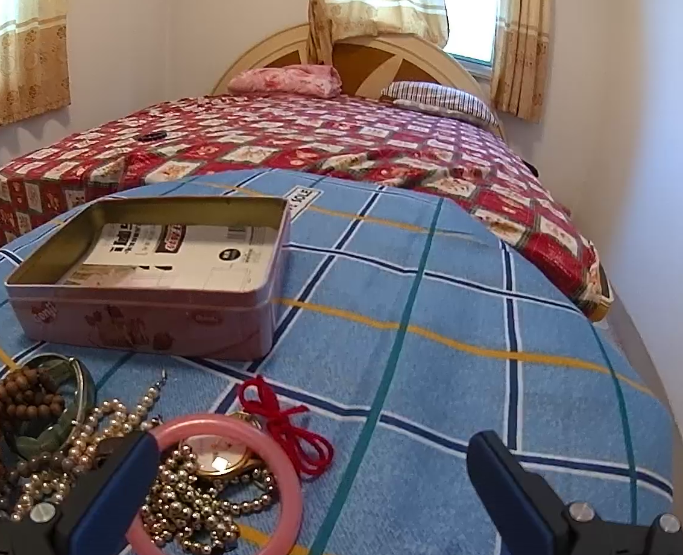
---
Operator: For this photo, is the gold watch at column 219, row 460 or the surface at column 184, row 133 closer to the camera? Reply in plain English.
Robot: Comparing the gold watch at column 219, row 460 and the surface at column 184, row 133, the smaller distance from the camera belongs to the gold watch at column 219, row 460.
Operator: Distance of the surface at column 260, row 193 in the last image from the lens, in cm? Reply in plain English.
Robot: From the lens, the surface at column 260, row 193 in the last image is about 42.3 centimeters away.
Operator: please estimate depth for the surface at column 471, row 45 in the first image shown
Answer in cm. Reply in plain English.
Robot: The distance from the camera to the surface at column 471, row 45 in the first image shown is 195.1 centimeters.
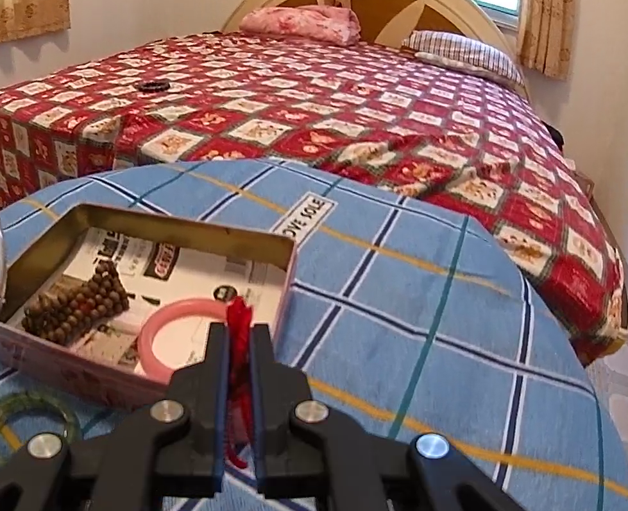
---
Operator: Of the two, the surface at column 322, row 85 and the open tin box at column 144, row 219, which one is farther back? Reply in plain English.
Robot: Checking the surface at column 322, row 85 against the open tin box at column 144, row 219, the farther from the camera turns out to be the surface at column 322, row 85.
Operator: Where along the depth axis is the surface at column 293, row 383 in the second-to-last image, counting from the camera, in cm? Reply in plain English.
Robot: The surface at column 293, row 383 in the second-to-last image lies at roughly 20.0 centimeters from the camera.
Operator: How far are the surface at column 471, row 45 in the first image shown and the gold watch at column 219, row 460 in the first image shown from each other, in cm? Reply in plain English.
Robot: From the surface at column 471, row 45 in the first image shown to the gold watch at column 219, row 460 in the first image shown it is 258.4 centimeters.
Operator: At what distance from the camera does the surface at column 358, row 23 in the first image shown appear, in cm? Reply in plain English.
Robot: Relative to the camera, the surface at column 358, row 23 in the first image shown sits at a depth of 191.3 centimeters.
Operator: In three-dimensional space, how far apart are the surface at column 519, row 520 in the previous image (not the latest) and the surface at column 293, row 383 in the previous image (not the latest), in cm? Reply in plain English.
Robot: The surface at column 293, row 383 in the previous image (not the latest) lies at a distance from the surface at column 519, row 520 in the previous image (not the latest) of about 15.2 centimeters.
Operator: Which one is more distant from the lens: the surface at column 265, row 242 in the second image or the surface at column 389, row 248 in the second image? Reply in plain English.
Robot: Of the surface at column 265, row 242 in the second image and the surface at column 389, row 248 in the second image, the one with the larger depth is the surface at column 389, row 248 in the second image.
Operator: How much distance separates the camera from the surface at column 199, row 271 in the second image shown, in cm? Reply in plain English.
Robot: The distance between the lens and the surface at column 199, row 271 in the second image shown is 31.6 centimeters.
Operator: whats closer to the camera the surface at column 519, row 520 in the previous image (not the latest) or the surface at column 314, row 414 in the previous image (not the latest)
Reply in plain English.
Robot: Between the surface at column 519, row 520 in the previous image (not the latest) and the surface at column 314, row 414 in the previous image (not the latest), the one that comes first in depth is the surface at column 519, row 520 in the previous image (not the latest).
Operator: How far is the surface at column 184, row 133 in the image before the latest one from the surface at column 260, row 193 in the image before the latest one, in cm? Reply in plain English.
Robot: The surface at column 260, row 193 in the image before the latest one lies at a distance from the surface at column 184, row 133 in the image before the latest one of about 63.9 centimeters.
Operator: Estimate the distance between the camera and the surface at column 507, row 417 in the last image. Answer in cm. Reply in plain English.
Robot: Relative to the camera, the surface at column 507, row 417 in the last image sits at a depth of 23.0 centimeters.
